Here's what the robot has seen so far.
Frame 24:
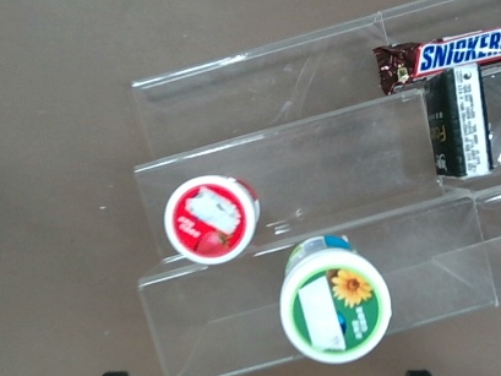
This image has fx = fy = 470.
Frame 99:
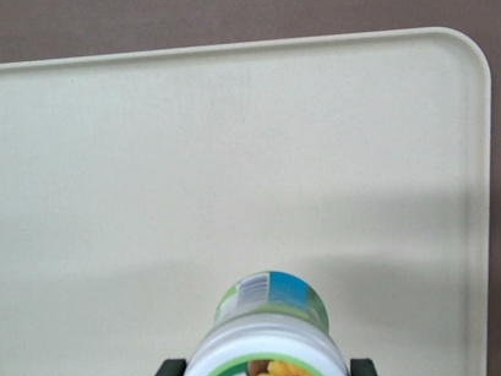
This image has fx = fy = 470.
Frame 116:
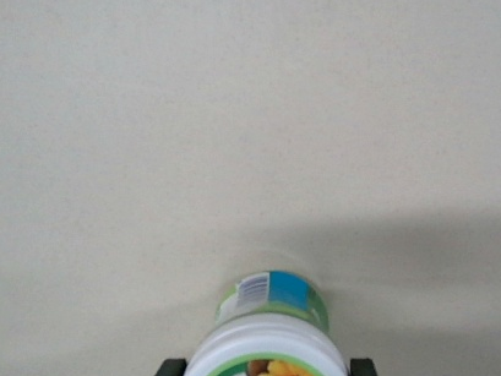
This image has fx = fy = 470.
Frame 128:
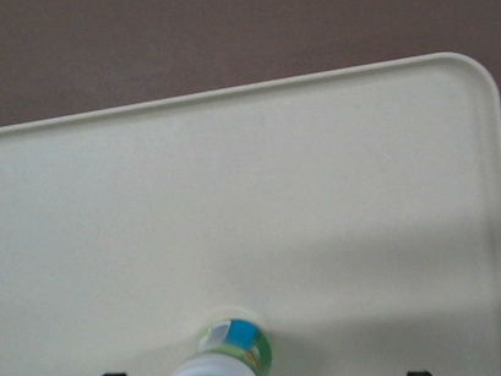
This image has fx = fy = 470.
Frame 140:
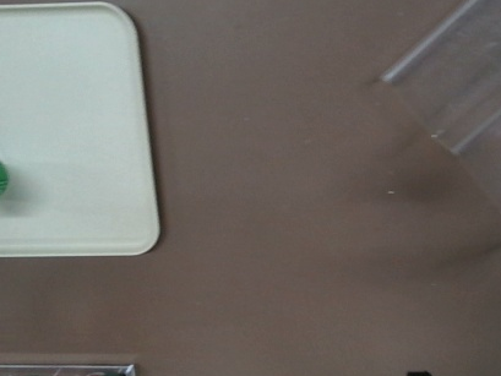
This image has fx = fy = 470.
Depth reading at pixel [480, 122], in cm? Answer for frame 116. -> The camera sees pixel [480, 122] at a depth of 20.0 centimeters.
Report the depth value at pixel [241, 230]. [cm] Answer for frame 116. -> Pixel [241, 230] is at a depth of 21.7 centimeters.
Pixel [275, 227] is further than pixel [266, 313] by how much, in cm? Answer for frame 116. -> Subtracting the depth of pixel [266, 313] from that of pixel [275, 227] gives 6.7 centimeters.
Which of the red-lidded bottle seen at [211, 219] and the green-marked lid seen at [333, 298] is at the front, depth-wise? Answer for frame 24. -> The red-lidded bottle seen at [211, 219] and the green-marked lid seen at [333, 298] differ in depth, and the closer of them is the green-marked lid.
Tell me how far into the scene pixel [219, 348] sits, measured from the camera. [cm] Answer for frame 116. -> The photo places pixel [219, 348] at a depth of 13.4 centimeters.
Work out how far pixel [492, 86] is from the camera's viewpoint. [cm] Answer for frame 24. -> From where the picture was taken, pixel [492, 86] is about 42.2 centimeters away.
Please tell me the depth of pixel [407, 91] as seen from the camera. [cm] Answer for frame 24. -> From the look of it, pixel [407, 91] is 40.8 centimeters from the camera.
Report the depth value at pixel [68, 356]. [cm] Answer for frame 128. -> The estimated depth of pixel [68, 356] from the camera is 33.4 centimeters.
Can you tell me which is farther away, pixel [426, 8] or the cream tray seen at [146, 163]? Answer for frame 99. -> As for pixel [426, 8] and the cream tray seen at [146, 163], the farther away is the cream tray seen at [146, 163].
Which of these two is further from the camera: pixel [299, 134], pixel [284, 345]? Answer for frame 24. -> As for pixel [299, 134] and pixel [284, 345], the farther away is pixel [299, 134].
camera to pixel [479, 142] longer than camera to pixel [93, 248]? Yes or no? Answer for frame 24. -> no
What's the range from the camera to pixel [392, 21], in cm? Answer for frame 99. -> The estimated depth of pixel [392, 21] from the camera is 28.9 centimeters.
